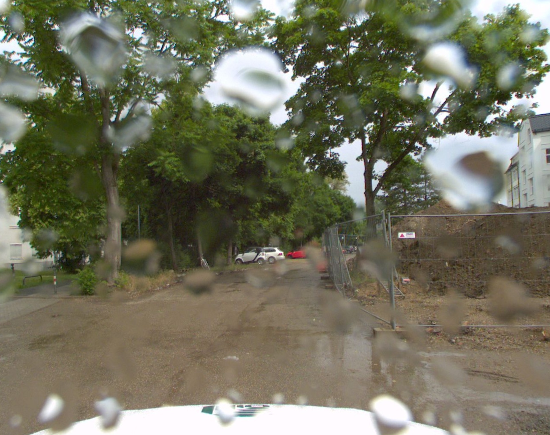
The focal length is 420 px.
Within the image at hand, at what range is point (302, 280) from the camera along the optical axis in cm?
1704

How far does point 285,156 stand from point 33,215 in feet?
64.6

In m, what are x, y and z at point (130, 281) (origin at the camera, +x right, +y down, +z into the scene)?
(-4.98, 2.16, 13.57)

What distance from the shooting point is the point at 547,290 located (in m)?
10.7

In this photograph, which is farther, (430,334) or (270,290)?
(270,290)

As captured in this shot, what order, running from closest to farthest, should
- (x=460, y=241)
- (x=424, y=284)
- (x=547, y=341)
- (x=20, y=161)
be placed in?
(x=547, y=341), (x=424, y=284), (x=20, y=161), (x=460, y=241)

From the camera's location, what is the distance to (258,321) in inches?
330

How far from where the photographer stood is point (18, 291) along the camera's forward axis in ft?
46.7

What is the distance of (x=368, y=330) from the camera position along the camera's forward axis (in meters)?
7.22

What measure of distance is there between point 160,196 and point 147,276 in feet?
18.4

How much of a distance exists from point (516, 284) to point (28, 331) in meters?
11.8

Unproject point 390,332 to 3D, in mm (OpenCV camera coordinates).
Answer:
(1820, 1847, 6853)

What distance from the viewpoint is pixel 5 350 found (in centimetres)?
592

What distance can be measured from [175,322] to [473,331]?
17.8ft

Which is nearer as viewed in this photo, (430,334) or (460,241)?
(430,334)

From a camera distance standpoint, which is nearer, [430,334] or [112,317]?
[430,334]

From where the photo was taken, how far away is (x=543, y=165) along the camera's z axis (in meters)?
66.6

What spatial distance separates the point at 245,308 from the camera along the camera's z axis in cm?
1045

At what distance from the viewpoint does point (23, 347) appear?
6.07 m

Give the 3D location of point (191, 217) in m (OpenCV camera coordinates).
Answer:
(-5.53, 0.00, 26.46)

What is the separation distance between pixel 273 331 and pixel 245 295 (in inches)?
215

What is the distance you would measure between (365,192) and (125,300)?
9.02 m

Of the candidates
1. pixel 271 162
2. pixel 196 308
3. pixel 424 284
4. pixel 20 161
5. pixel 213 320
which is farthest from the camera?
pixel 271 162
